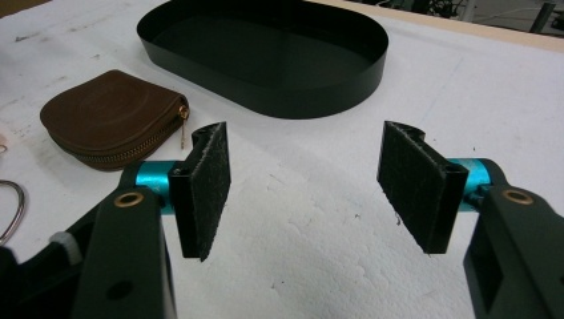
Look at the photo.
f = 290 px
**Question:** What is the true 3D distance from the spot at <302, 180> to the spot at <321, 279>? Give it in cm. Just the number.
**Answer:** 6.7

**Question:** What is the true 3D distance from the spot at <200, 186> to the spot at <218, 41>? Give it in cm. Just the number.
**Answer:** 31.1

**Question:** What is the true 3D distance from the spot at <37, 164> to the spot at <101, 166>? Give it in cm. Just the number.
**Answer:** 6.6

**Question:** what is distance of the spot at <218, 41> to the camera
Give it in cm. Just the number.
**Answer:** 34.8

